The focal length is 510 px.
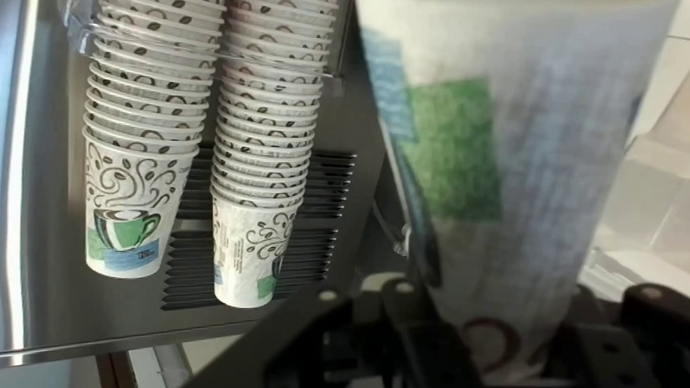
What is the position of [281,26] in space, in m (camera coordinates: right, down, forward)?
(-0.050, -0.132, 0.408)

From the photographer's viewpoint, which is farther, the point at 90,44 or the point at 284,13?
the point at 284,13

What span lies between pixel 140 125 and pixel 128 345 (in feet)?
0.999

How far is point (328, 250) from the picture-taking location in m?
0.665

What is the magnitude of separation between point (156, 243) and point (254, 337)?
1.149ft

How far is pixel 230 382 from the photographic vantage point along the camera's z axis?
9.2 cm

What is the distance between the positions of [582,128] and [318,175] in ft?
1.703

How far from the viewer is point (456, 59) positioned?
8.6cm

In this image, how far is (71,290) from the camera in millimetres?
519

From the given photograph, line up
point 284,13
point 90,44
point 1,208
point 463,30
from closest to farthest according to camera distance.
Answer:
point 463,30, point 90,44, point 284,13, point 1,208

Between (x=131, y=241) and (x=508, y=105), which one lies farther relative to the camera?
(x=131, y=241)

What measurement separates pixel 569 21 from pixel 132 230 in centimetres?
39.1

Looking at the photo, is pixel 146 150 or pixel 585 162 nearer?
pixel 585 162

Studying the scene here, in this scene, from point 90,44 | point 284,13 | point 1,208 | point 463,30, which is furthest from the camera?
point 1,208

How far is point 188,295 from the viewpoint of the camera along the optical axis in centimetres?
58.1

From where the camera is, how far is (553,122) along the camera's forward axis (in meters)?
0.088

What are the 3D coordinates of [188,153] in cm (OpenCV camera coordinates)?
(-12.4, -3.2, 41.1)

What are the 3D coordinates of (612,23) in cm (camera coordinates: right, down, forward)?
(4.2, -2.7, 8.0)

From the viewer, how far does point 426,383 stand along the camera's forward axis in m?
0.085

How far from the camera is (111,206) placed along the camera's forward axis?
1.310 ft

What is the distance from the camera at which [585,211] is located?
9.9cm

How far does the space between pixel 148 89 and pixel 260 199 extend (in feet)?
0.434

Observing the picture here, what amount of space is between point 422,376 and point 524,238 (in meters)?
0.035
